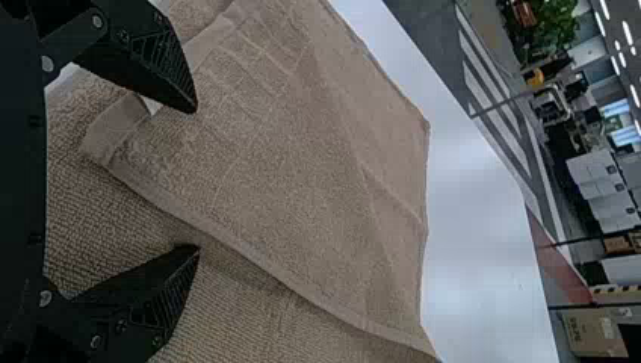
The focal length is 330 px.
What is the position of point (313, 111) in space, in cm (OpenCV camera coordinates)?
(-0.7, -6.4, 30.7)

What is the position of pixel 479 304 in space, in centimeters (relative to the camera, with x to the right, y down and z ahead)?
(22.1, 17.3, 45.1)

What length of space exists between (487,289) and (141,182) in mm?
485

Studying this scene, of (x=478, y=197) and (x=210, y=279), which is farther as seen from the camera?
(x=478, y=197)

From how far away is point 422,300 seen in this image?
0.354 m

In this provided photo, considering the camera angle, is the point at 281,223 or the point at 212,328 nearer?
the point at 212,328

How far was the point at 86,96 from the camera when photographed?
186mm

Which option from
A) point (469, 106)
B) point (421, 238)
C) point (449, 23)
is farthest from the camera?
point (449, 23)

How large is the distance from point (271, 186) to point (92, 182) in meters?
0.116

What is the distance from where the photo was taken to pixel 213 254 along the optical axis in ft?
0.684

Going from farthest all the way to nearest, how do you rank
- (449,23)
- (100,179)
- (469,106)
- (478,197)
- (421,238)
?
(449,23)
(469,106)
(478,197)
(421,238)
(100,179)

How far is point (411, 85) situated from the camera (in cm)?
52.3

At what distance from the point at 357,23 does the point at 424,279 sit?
0.349m

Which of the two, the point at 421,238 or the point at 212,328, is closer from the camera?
the point at 212,328

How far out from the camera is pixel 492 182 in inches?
26.11

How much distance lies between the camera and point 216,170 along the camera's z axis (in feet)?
0.739

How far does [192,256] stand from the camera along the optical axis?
184 mm

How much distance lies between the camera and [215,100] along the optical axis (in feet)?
0.792

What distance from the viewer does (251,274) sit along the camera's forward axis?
0.221 metres

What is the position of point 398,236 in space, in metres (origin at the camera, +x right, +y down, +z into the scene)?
(0.084, 0.061, 0.355)

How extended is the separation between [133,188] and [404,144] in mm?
335

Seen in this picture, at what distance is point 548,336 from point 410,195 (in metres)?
0.457

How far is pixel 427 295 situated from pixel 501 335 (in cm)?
19.7
